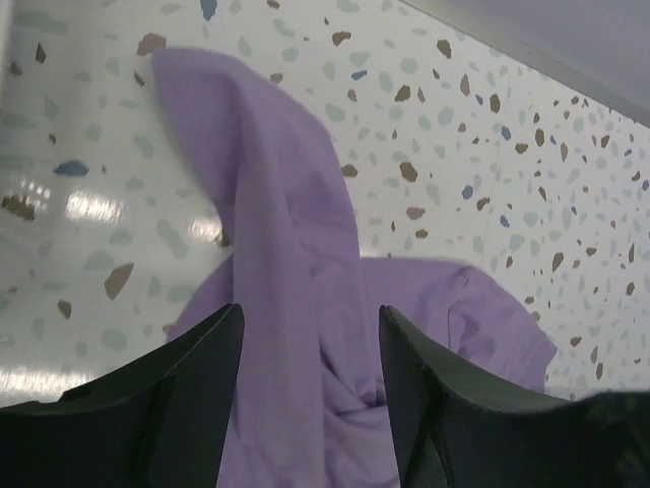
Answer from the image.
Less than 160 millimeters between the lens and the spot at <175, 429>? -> Yes
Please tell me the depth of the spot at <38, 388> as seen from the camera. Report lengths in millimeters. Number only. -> 254
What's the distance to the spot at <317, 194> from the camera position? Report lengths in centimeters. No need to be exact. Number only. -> 32
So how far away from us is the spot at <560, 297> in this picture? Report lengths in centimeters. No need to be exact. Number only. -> 45
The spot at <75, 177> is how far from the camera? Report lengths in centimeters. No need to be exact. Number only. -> 26
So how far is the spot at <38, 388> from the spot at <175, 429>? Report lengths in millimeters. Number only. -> 241
